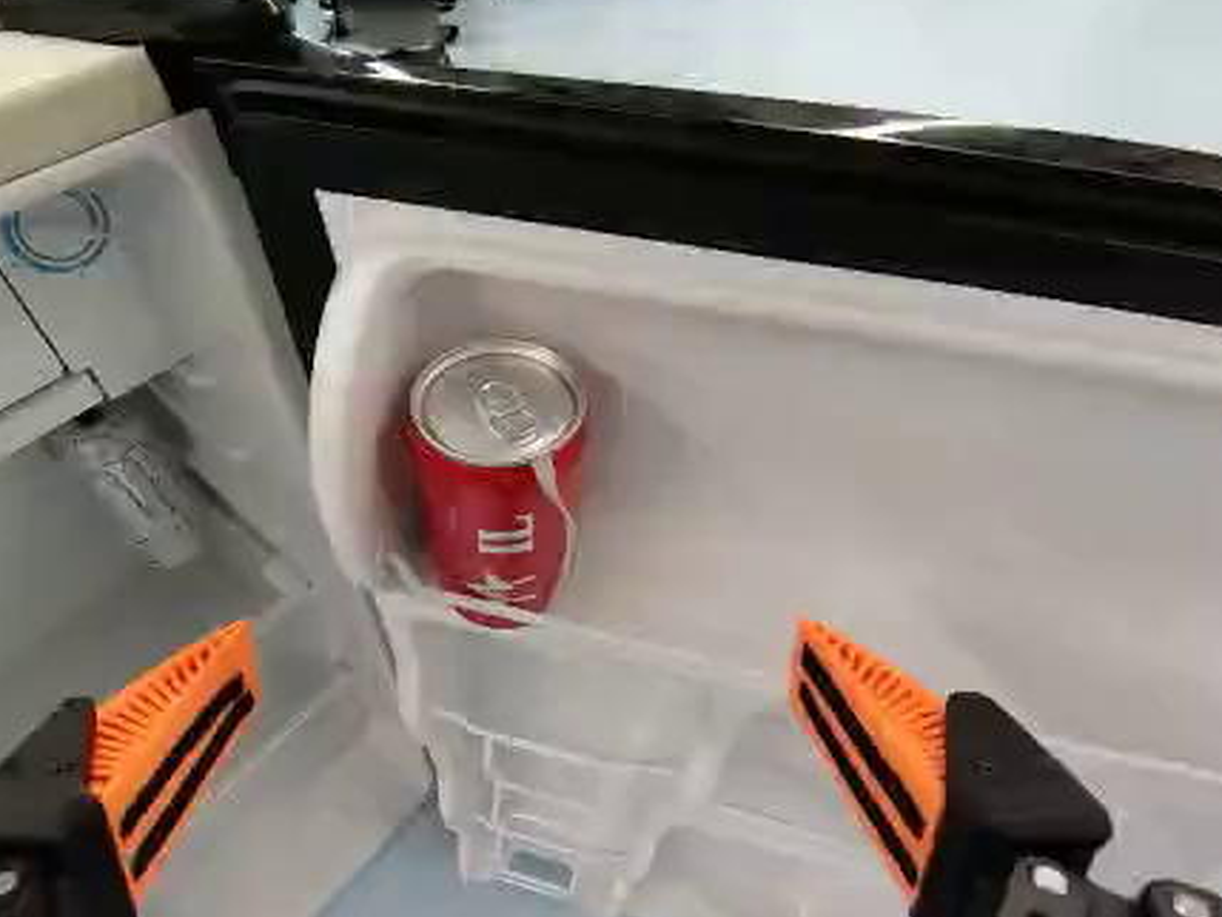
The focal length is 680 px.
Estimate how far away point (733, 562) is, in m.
0.26
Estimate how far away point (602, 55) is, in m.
2.17
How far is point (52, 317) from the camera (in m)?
0.30
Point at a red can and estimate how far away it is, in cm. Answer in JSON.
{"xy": [499, 494], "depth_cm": 20.2}
